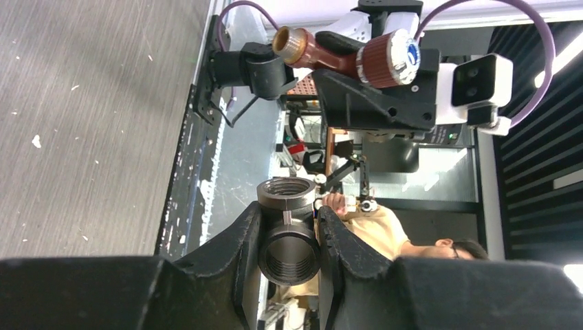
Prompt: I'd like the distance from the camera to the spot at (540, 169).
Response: 2884 mm.

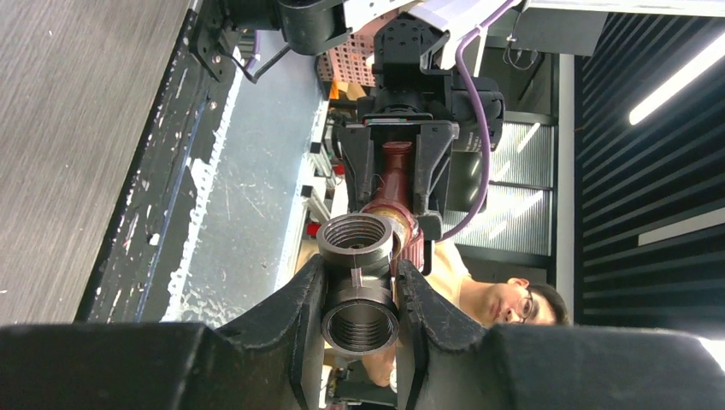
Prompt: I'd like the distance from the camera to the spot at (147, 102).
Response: 352 mm.

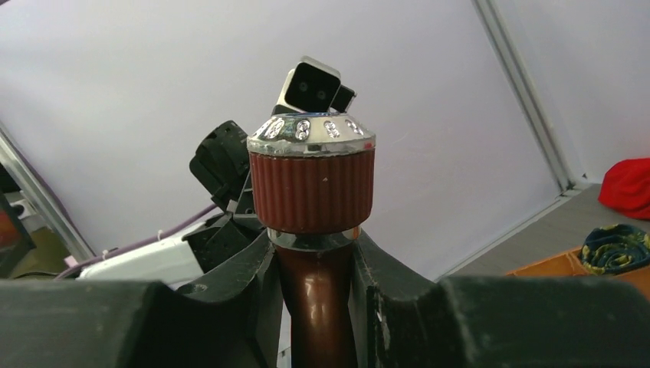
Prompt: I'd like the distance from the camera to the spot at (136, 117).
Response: 685 mm.

